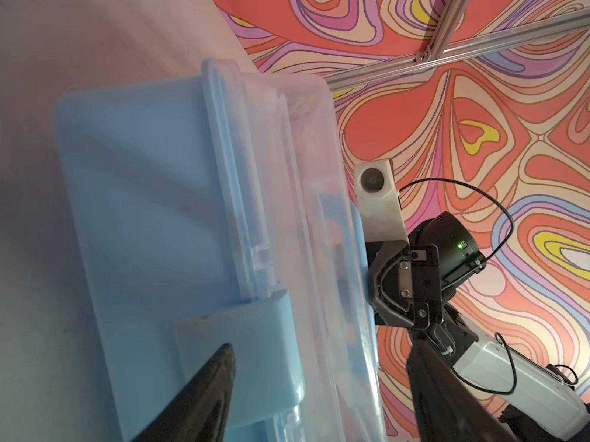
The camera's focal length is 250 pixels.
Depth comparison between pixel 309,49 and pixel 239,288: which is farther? pixel 309,49
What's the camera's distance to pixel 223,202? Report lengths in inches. 4.4
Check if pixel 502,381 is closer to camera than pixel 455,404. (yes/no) no
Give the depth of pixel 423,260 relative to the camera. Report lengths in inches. 8.4
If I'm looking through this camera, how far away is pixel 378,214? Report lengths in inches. 9.1
